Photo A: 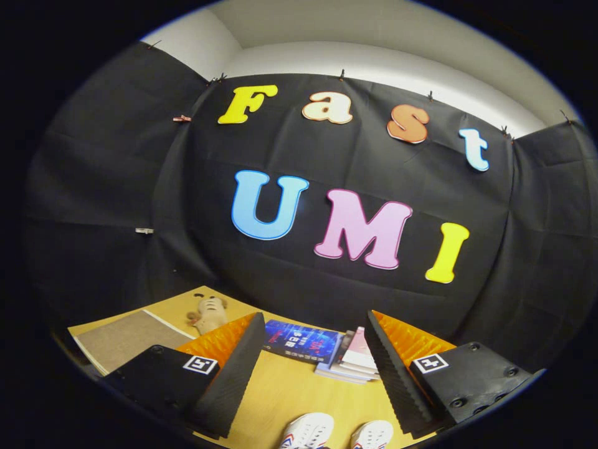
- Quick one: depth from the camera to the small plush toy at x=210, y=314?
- 58.7 cm.
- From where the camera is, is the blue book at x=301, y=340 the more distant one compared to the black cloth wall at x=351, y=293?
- Nope.
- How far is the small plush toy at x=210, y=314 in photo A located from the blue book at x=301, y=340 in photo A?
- 32.1 cm.
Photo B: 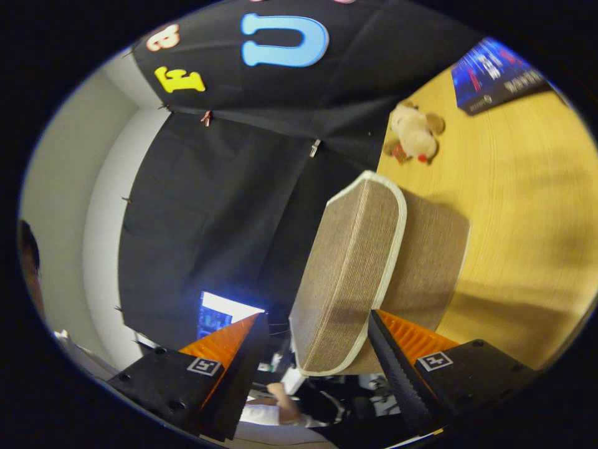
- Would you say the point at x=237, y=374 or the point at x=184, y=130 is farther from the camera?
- The point at x=184, y=130.
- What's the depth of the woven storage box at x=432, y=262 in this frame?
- 21.0 cm.
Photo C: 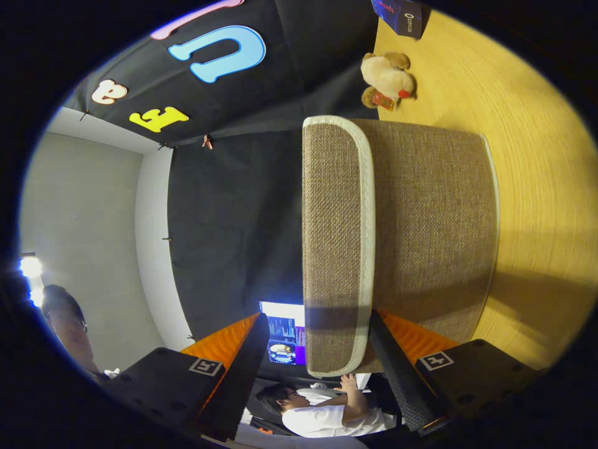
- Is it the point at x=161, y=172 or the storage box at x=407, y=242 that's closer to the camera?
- The storage box at x=407, y=242.
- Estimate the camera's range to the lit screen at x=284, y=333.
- 97.5 cm.
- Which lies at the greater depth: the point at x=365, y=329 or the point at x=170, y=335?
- The point at x=170, y=335.
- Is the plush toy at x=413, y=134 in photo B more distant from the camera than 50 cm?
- Nope.
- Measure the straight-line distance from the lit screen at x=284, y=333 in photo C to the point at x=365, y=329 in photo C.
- 105.0 cm.
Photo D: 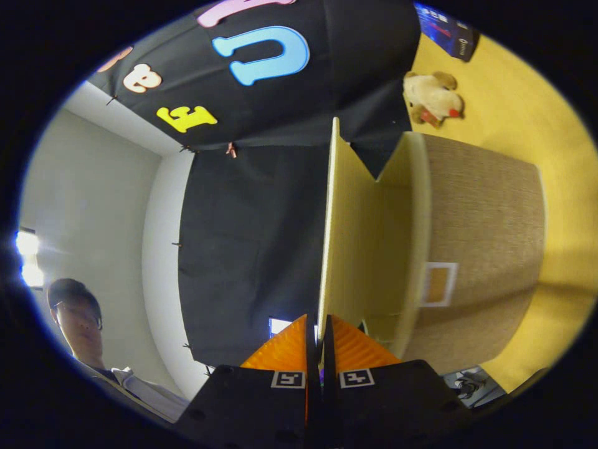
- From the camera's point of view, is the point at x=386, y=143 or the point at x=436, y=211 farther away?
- The point at x=386, y=143.
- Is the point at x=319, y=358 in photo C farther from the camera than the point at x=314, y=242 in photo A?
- Nope.
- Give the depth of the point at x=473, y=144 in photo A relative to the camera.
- 66.5 cm.
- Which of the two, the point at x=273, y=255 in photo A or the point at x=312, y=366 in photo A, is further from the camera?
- The point at x=273, y=255 in photo A.
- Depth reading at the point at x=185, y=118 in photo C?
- 93.0 cm.
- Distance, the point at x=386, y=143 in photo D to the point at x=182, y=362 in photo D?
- 263.0 cm.
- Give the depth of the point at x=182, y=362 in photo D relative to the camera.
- 130.3 cm.
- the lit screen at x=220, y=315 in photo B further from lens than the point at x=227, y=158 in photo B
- Nope.
